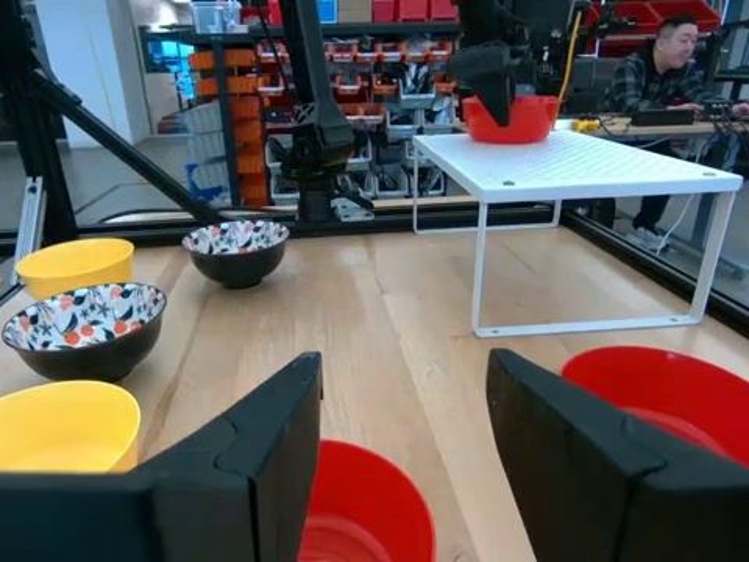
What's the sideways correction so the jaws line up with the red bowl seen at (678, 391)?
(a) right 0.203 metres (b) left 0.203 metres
(a)
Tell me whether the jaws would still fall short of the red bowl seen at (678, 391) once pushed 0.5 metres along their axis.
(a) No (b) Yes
(a)
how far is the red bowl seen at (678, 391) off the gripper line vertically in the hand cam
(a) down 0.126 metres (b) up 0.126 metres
(a)
